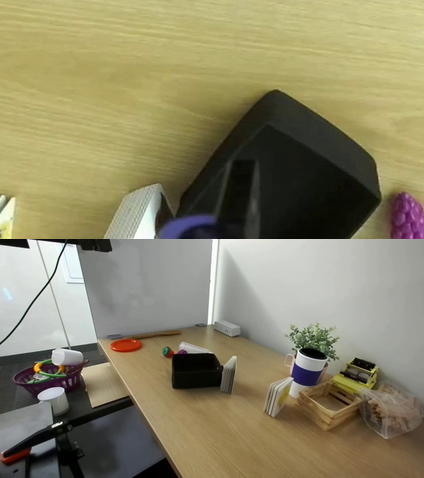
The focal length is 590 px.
Query: From the camera's point of view, which is nearer: the black box at (323, 128) or the surface at (263, 229)?
Result: Pretty sure it's the black box at (323, 128).
Query: Please report the distance between the lens and the purple grape toy at (414, 230). Round it.
Result: Somewhere near 22in.
Query: Please give distance of the purple grape toy at (414, 230) from the black box at (323, 128). Round it.
Result: It's about 6in.
Query: Report the point-to-point distance between the surface at (130, 134) and the surface at (25, 105). Round it.
Result: Somewhere around 4in.
